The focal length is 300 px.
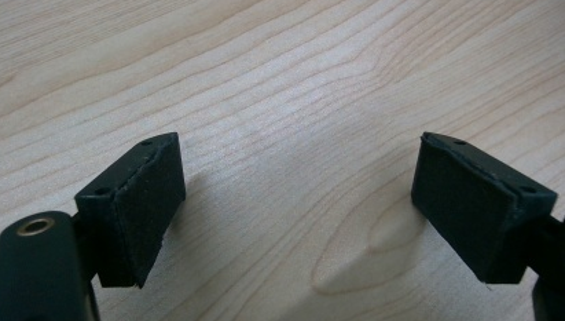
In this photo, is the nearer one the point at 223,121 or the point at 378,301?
the point at 378,301

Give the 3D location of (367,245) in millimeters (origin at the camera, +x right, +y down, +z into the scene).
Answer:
(27, 27, 96)

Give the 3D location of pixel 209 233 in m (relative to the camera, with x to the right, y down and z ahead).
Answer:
(-0.024, 0.023, 0.096)

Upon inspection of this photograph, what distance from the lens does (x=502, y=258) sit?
66mm

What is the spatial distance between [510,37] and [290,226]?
5.14 inches

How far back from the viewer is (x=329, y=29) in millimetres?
132

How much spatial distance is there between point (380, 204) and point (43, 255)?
0.296ft

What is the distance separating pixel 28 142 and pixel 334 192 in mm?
111

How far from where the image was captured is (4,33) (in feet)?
0.415

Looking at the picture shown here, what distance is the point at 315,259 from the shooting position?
0.308 ft

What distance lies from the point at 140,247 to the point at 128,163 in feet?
0.066

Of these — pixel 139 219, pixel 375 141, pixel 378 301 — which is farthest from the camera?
pixel 375 141

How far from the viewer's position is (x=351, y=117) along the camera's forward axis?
114mm

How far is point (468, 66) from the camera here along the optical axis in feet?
0.413

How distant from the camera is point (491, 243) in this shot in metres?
0.067

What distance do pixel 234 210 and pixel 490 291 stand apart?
0.083 metres

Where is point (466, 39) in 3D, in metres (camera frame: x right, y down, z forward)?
(0.082, -0.054, 0.133)

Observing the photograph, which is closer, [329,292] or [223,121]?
[329,292]

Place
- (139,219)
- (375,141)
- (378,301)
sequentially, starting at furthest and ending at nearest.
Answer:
(375,141)
(378,301)
(139,219)

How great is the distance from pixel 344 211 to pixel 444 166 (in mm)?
34

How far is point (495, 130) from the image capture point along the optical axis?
114 millimetres

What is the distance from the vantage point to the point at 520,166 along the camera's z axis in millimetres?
108
